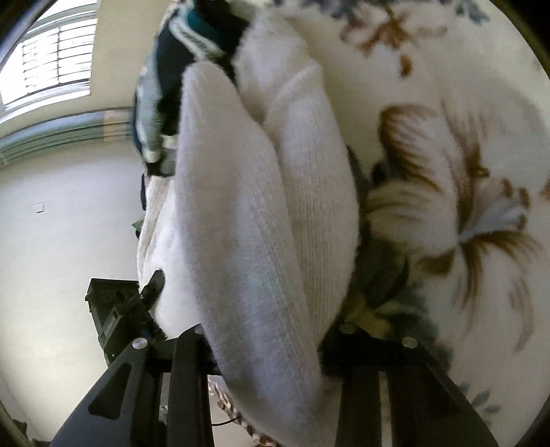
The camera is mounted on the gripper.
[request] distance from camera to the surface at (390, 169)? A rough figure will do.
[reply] Estimated at 4 inches.
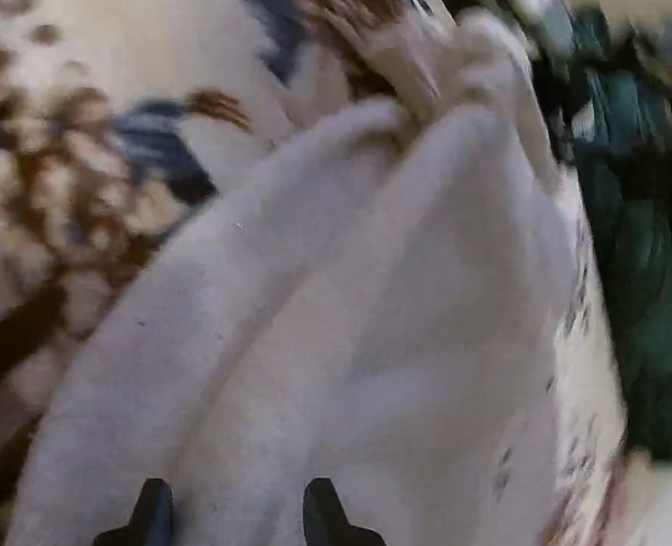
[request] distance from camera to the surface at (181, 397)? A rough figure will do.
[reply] Estimated at 5 inches.
